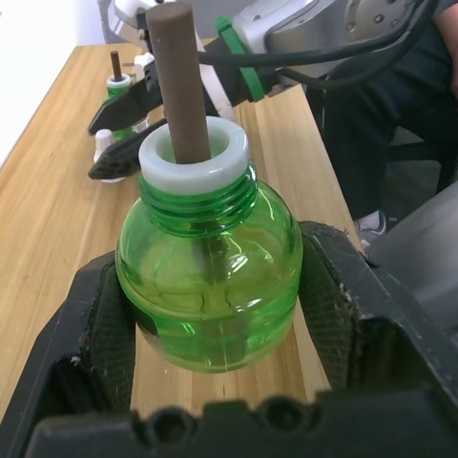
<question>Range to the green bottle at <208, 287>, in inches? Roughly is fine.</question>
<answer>Around 3 in.</answer>
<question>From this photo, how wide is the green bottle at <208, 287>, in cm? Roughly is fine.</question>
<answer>Roughly 4 cm.</answer>
